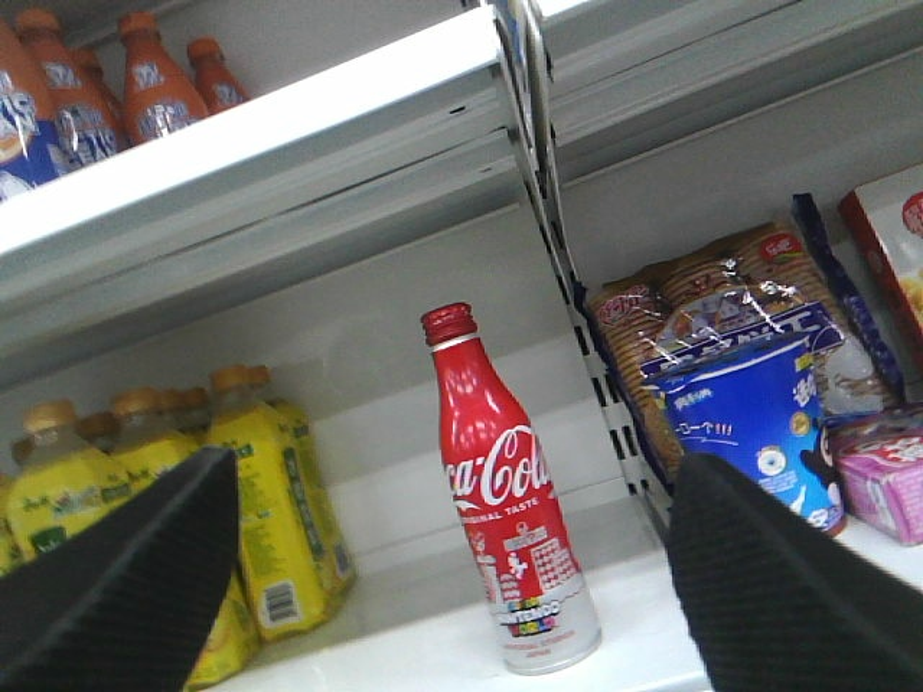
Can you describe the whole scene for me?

White shelves hold drinks and packaged snacks, seen from a low angle. A red Coca-Cola bottle stands in the middle, with yellow bottles to its left and orange ones on the shelf above. On the right are a blue tub, bags of food and a few other packages.

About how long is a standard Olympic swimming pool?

An Olympic swimming pool is 50 metres long.

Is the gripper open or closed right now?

It's open.

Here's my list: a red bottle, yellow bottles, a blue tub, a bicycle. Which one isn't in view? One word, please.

Bicycle

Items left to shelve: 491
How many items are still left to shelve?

There are 491 items left to shelve.

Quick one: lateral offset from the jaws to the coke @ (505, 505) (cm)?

For the coke @ (505, 505): 2.3 cm to the right.

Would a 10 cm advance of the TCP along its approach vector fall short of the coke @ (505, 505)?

Yes.

